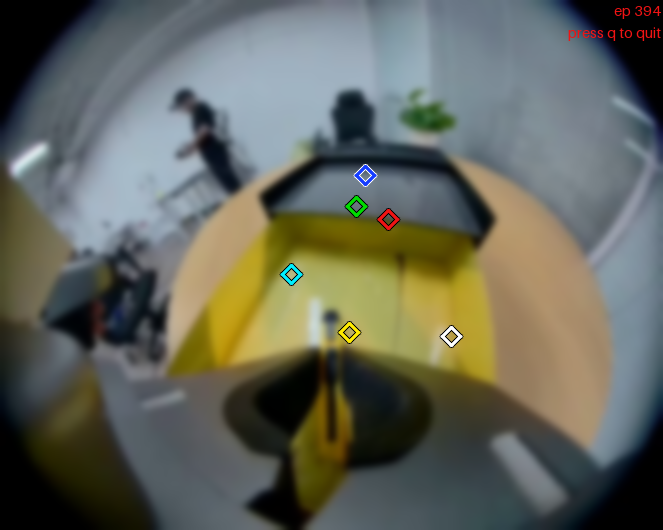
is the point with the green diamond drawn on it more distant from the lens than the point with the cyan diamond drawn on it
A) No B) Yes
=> A
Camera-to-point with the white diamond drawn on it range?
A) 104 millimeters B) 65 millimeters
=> A
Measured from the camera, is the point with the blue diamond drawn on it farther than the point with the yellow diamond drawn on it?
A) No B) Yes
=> B
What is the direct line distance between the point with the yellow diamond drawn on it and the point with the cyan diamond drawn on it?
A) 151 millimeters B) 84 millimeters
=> B
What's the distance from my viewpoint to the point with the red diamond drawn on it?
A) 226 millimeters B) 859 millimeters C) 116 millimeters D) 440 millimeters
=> C
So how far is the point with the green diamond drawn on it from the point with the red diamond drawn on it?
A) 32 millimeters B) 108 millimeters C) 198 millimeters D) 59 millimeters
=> A
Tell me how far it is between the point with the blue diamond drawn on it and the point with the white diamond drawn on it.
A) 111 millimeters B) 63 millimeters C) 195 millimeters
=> C
